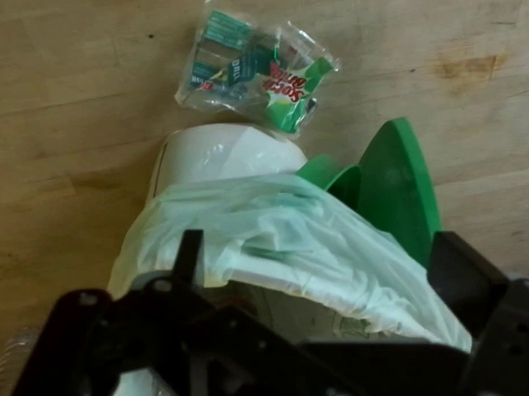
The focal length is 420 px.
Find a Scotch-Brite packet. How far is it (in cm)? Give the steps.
Position in the image: (259, 65)
Edges: (191, 51), (316, 87)
Apparent size = √((316 − 191)² + (87 − 51)²) = 130 px
Actual size ≈ 11.1 cm
Distance from the camera = focal length × actual size / apparent size = 420 × 11.1 / 130 = 35.9 cm
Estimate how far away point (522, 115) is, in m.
0.416
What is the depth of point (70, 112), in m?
0.363
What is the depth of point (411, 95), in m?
0.389
